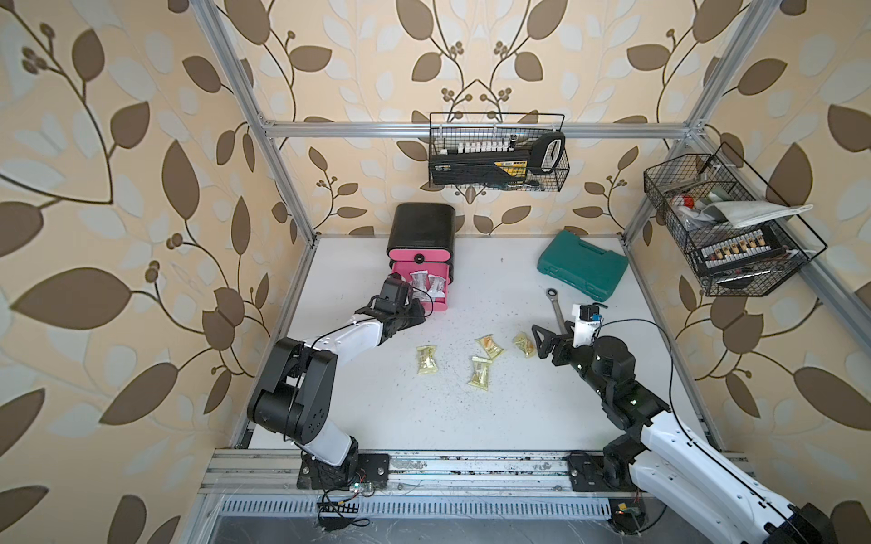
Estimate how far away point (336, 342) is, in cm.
53.4
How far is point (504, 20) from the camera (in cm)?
75.4
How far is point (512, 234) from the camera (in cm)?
125.3
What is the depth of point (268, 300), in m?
1.01
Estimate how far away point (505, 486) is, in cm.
74.3
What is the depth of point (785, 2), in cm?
69.8
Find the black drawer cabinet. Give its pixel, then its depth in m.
(427, 232), 1.013 m
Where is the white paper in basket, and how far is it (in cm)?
(745, 213), 63.8 cm
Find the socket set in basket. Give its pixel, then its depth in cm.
(763, 243), 65.9 cm
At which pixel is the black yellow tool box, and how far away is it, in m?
(495, 167), 0.842 m
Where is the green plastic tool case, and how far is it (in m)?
(596, 270), 1.092 m
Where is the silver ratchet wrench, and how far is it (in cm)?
(551, 293), 106.6 cm
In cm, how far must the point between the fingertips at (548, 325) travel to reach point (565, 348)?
10.8
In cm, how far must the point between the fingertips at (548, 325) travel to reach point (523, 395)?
20.6
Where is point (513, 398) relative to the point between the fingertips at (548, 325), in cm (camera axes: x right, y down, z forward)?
-7.4, 19.8, 5.4
